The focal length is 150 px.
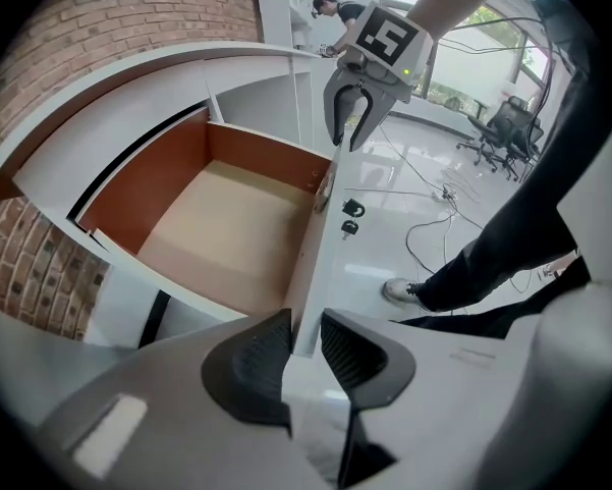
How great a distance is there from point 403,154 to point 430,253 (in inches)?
41.64

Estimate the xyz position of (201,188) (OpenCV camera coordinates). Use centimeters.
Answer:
(-21.8, -11.4, 27.0)

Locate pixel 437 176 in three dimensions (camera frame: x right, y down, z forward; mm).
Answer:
(1107, -560, 989)

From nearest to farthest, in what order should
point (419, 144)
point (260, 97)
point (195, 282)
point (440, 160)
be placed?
point (195, 282) → point (260, 97) → point (440, 160) → point (419, 144)

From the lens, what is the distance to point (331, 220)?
0.137 meters

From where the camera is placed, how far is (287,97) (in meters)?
0.512

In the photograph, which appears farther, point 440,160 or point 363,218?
point 440,160

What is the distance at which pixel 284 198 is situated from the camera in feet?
1.023

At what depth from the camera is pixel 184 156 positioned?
0.728 feet

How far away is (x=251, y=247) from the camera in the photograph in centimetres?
25.6

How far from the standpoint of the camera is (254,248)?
0.841 ft

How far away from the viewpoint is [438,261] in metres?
0.641

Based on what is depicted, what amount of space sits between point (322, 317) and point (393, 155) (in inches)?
60.92

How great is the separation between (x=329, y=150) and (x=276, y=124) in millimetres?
619

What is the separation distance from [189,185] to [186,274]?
0.191m

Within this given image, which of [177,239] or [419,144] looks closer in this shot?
[177,239]

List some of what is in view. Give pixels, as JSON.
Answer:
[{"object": "brick wall", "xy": [99, 21]}]

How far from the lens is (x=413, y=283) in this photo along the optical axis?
1.805 ft
